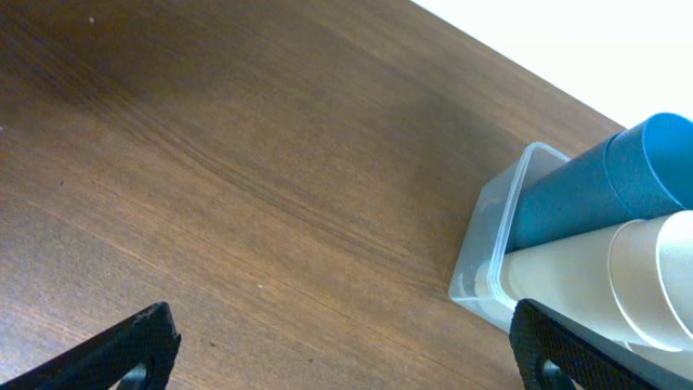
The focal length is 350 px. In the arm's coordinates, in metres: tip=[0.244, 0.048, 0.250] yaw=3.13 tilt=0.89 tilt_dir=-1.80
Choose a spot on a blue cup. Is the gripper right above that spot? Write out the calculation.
Blue cup: at (624, 183)
Going straight down, the gripper lands at: (271, 336)
Offset right in the image ≈ 0.243 m
Offset up in the image ≈ 0.109 m
Image right, in the arm's axes = (cos(yaw), sin(yaw)) = (cos(3.13), sin(3.13)) = (-1.000, 0.012)
Image up, in the arm's axes = (-sin(yaw), cos(yaw)) = (-0.012, -1.000)
Move = offset right × image right + offset up × image up = 0.243 × (-1.000, 0.012) + 0.109 × (-0.012, -1.000) = (-0.244, -0.106) m
New position = tip + move = (0.244, 0.048) + (-0.244, -0.106) = (0.000, -0.058) m
Length of the move = √((-0.244)² + (-0.106)²) = 0.266 m
Lined up (within 0.02 m)? 0.266 ≥ 0.02, so no
